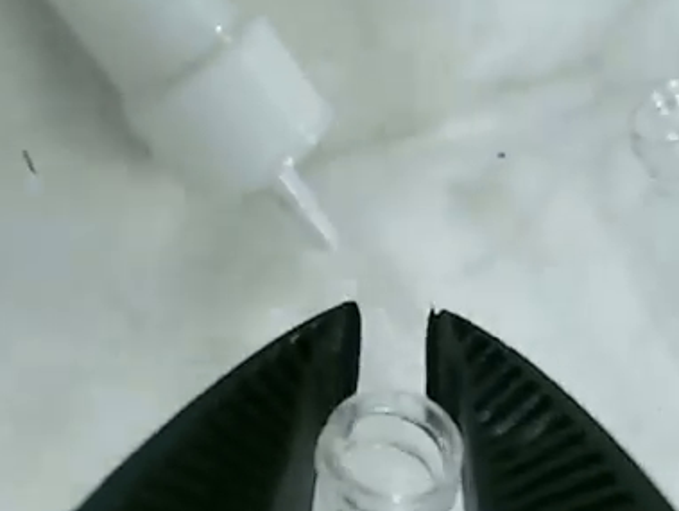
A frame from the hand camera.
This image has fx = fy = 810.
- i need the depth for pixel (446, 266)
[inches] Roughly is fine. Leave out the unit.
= 6
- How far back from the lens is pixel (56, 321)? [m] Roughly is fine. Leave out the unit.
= 0.15
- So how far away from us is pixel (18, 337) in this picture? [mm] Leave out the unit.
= 146
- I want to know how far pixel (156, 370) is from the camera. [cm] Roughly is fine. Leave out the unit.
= 15
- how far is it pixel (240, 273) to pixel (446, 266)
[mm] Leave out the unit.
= 39
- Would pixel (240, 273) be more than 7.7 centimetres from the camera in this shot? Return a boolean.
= True
